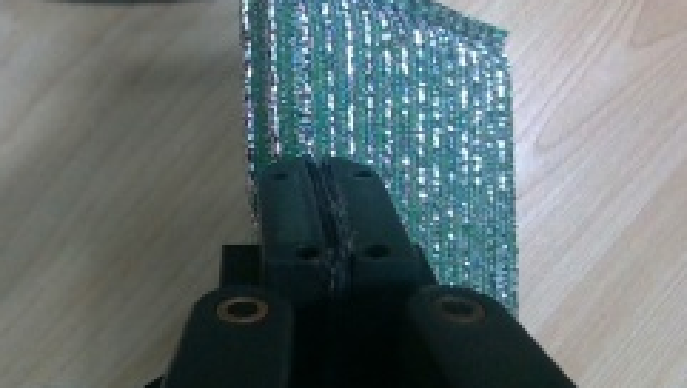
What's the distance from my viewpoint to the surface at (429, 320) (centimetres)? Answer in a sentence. The camera is separated from the surface at (429, 320) by 7.4 cm.
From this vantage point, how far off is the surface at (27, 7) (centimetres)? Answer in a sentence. The surface at (27, 7) is at a depth of 16.0 cm.
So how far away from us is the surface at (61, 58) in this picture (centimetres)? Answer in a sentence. The distance between the lens and the surface at (61, 58) is 16.3 cm.
